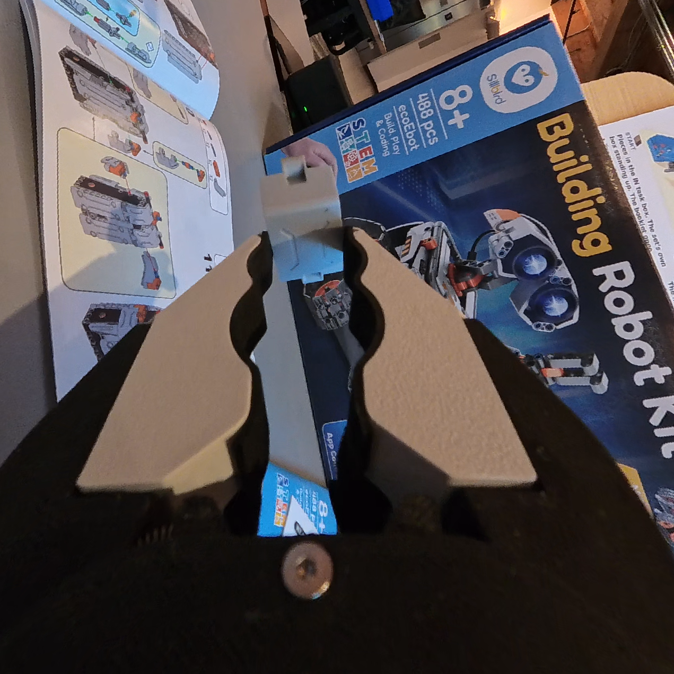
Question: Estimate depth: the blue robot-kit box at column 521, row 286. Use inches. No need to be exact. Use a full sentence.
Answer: Relative to the camera, the blue robot-kit box at column 521, row 286 sits at a depth of 10 inches.

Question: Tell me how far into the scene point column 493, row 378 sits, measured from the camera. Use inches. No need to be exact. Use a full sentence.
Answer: Point column 493, row 378 has a depth from the camera of 3 inches.

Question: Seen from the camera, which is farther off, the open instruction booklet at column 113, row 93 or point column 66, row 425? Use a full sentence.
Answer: Of the open instruction booklet at column 113, row 93 and point column 66, row 425, the one sitting further away is the open instruction booklet at column 113, row 93.

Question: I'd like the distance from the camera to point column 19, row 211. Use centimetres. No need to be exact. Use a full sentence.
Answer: Measured from the camera, point column 19, row 211 is 14 centimetres away.

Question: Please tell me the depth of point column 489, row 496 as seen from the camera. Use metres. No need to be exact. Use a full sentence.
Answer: Along the camera's viewing axis, point column 489, row 496 is 0.07 metres out.

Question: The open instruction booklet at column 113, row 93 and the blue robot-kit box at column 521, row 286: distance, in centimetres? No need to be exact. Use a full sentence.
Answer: Between the open instruction booklet at column 113, row 93 and the blue robot-kit box at column 521, row 286, the distance is 24 centimetres.

